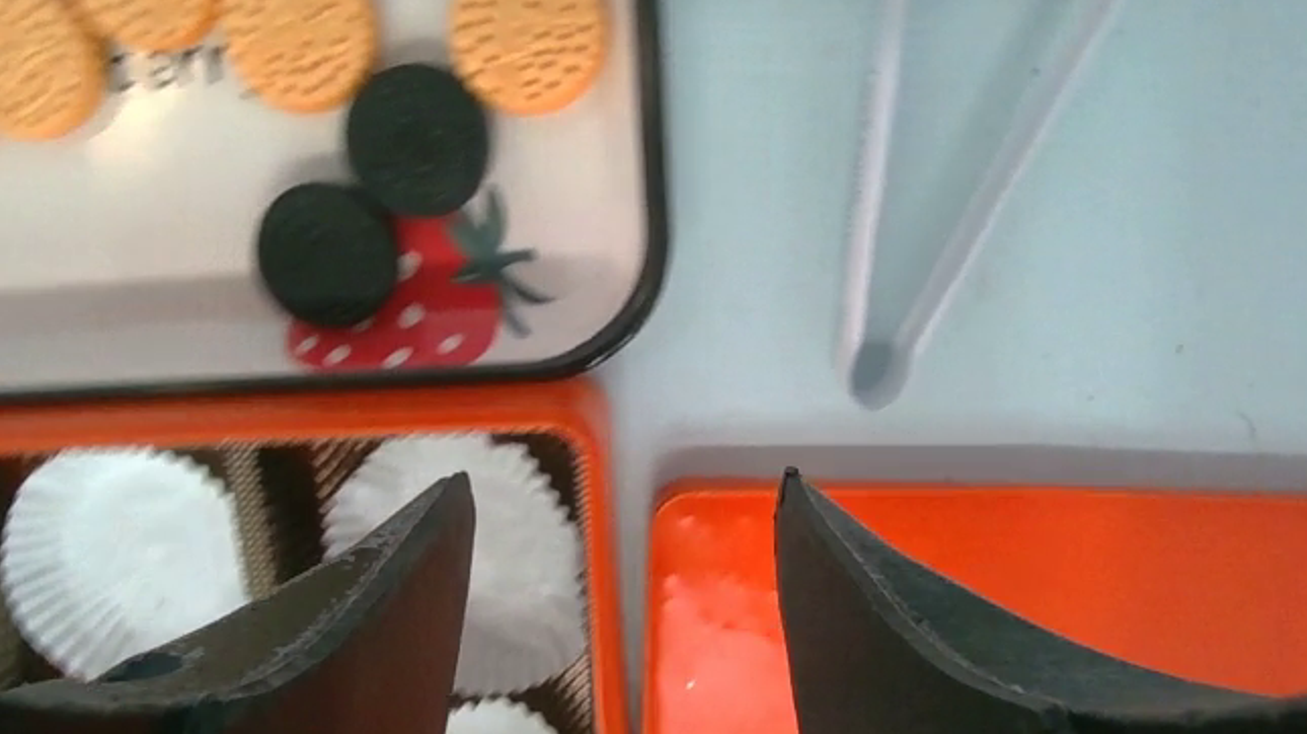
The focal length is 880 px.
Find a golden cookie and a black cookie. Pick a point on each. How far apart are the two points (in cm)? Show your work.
Golden cookie: pixel (525, 7), depth ~ 25.6 cm
Black cookie: pixel (418, 118), depth ~ 26.4 cm
Offset in the image plane ~ 4.5 cm
Depth offset = 26.4 - 25.6 = 0.8 cm
Total distance = sqrt(offset in the image plane**2 + depth offset**2) = sqrt(4.5**2 + 0.8**2) = 4.6 cm
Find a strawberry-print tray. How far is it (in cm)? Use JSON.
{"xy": [53, 278], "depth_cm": 29.1}
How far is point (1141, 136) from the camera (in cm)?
27.1
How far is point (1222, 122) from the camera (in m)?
0.269
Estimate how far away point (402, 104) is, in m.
0.264
